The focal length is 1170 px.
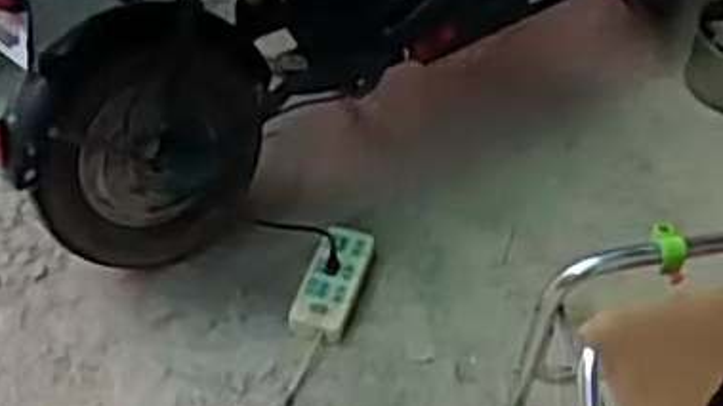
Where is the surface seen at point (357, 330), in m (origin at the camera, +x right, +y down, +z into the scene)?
(-0.006, 0.183, 1.686)

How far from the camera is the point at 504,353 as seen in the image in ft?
5.49

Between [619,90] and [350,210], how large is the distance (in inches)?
20.23

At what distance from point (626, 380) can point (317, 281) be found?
58.9cm

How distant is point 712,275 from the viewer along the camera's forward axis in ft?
4.44

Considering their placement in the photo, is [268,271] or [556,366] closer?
[556,366]

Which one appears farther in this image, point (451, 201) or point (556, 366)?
point (451, 201)

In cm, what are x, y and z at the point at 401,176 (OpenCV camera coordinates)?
(6.2, -4.2, 182.1)

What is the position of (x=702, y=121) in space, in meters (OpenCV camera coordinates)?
(0.567, -0.137, 1.962)

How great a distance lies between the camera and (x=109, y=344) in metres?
1.64

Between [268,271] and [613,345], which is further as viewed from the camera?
[268,271]

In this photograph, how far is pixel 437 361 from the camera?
166.9 cm

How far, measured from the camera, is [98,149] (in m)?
1.54

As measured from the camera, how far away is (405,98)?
185.9 cm

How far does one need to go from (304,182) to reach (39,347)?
0.47 m

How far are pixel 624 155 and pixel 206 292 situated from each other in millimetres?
711

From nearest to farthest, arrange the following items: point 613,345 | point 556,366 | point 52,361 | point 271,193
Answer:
point 613,345
point 556,366
point 52,361
point 271,193

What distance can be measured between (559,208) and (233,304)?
0.54m

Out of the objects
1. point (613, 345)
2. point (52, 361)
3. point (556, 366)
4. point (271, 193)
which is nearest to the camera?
point (613, 345)

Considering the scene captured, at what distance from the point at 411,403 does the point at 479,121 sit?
49.8cm

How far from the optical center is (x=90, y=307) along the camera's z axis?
1660mm

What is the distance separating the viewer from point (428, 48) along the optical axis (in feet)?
5.68

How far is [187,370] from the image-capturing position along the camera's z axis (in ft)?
5.30
